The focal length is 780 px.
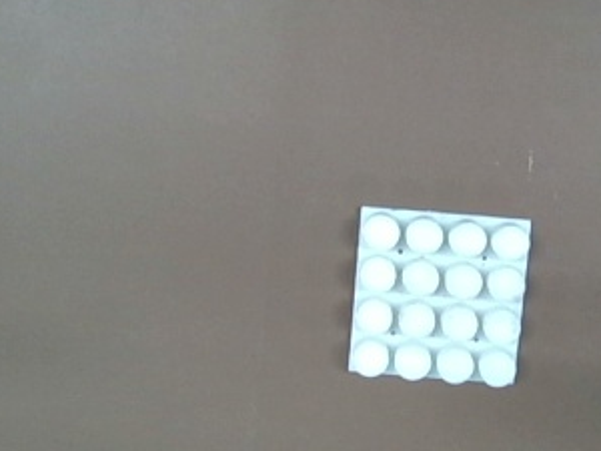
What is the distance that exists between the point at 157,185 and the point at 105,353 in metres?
0.14

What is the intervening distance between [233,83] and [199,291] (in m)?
0.16

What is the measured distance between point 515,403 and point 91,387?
33.0 cm

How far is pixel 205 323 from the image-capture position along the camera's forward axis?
609mm

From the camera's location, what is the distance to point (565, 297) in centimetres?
57.5

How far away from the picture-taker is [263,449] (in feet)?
2.03

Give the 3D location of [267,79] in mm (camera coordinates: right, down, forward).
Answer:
(-23, -109, 577)

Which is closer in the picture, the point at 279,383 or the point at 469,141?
the point at 469,141

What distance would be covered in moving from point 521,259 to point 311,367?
0.18 m

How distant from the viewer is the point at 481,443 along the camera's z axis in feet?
1.97

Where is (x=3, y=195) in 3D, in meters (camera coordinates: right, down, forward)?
(-0.224, -0.023, 0.611)

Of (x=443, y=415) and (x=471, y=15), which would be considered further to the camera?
(x=443, y=415)

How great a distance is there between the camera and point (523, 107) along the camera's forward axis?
559 mm

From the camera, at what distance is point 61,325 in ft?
2.04

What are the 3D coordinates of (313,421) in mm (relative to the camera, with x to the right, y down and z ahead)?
(11, 152, 611)

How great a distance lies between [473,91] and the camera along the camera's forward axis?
0.56m

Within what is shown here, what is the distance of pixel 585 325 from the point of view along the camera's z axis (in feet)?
1.89

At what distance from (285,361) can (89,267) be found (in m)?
0.17

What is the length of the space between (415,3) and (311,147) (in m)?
0.13

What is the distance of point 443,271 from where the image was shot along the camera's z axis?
1.887ft
